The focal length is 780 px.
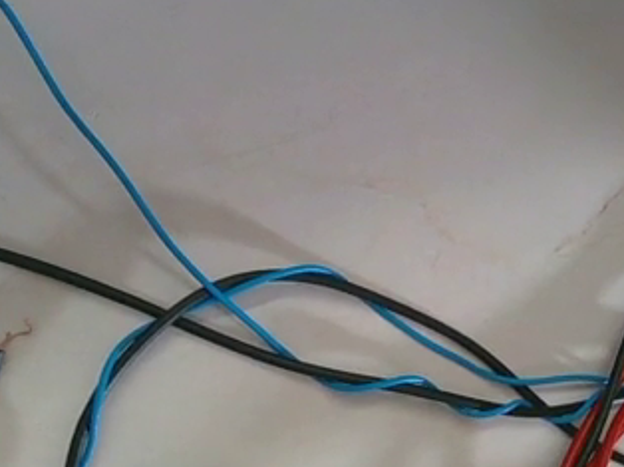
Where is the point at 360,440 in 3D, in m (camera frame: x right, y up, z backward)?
(0.013, -0.057, -0.211)

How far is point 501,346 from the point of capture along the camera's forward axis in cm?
22.6

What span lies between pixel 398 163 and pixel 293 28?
48mm

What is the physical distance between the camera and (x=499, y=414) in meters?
0.221

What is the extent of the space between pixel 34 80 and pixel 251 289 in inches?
2.97

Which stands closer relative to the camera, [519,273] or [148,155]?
[148,155]

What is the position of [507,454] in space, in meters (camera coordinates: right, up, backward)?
(0.057, -0.064, -0.222)

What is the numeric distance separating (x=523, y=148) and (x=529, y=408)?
0.079 m

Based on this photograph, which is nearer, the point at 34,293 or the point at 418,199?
the point at 34,293

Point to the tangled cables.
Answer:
(539, 392)

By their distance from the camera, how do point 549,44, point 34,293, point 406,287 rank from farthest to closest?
point 549,44, point 406,287, point 34,293

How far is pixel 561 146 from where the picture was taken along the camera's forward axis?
24.1 centimetres

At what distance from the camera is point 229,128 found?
0.215 metres

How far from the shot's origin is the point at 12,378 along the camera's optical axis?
0.192 metres

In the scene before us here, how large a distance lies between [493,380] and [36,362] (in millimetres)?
124

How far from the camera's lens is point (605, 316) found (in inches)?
9.32

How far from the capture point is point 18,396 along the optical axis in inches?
7.53

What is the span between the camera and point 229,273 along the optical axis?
0.209 m
